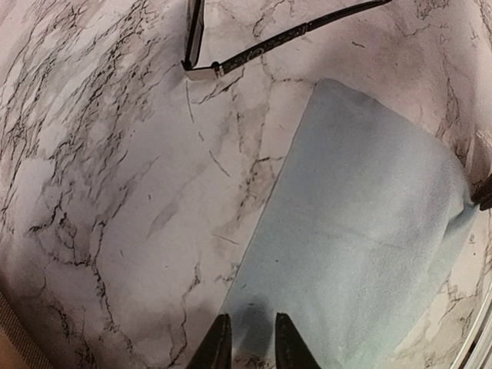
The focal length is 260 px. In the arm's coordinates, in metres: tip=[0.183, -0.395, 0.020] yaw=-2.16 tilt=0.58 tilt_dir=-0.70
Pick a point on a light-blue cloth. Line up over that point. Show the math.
Light-blue cloth: pixel (363, 230)
Where the gripper would land: (251, 317)
Error right in the picture ≈ 0.051 m
Error up in the picture ≈ 0.035 m
Picture right, in the arm's axes = (cos(yaw), sin(yaw)) = (cos(-2.16), sin(-2.16)) = (-0.556, -0.831)
Picture up, in the arm's axes = (-sin(yaw), cos(yaw)) = (0.831, -0.556)
Move = error right × picture right + error up × picture up = 0.051 × (-0.556, -0.831) + 0.035 × (0.831, -0.556) = (0.001, -0.062) m
New position = tip + move = (0.183, -0.395) + (0.001, -0.062) = (0.184, -0.457) m
Length of the move = √(0.001² + (-0.062)²) = 0.062 m
Lined up before the move (within 0.02 m)? 0.062 ≥ 0.02, so no
